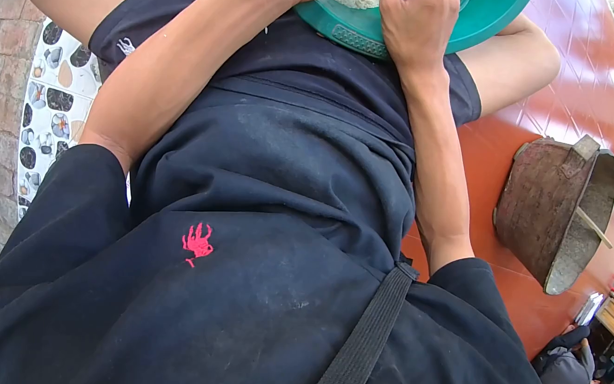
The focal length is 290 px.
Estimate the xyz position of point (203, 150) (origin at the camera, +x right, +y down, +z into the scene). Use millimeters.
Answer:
(-82, -33, 215)

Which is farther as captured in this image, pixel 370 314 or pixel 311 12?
pixel 311 12

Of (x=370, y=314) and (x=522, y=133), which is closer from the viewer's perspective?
(x=370, y=314)

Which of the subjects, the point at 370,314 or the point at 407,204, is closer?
the point at 370,314

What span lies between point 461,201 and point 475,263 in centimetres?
7.8

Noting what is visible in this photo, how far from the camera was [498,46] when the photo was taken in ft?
1.01

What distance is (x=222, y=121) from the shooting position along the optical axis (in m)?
0.21

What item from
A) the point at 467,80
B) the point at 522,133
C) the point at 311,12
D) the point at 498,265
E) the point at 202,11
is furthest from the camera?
the point at 498,265

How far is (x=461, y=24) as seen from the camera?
0.26 metres

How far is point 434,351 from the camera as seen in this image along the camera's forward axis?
0.17 metres

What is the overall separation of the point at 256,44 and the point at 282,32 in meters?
0.03

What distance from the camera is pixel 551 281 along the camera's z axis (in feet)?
1.59

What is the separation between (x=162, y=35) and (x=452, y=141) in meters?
0.30

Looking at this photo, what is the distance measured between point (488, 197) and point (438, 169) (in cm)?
36.6

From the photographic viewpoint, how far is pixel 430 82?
9.64 inches

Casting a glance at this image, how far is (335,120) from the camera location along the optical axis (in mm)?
237

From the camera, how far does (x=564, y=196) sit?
366 mm

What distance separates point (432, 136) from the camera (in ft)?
0.90

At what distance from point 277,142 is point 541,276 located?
57.9cm

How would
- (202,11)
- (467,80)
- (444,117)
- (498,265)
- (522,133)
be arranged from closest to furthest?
(202,11), (444,117), (467,80), (522,133), (498,265)

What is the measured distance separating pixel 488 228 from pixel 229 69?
2.127 ft

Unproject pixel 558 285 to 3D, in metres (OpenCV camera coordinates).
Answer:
(0.624, 0.227, 0.471)

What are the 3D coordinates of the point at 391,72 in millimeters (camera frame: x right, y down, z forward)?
(92, -130, 281)
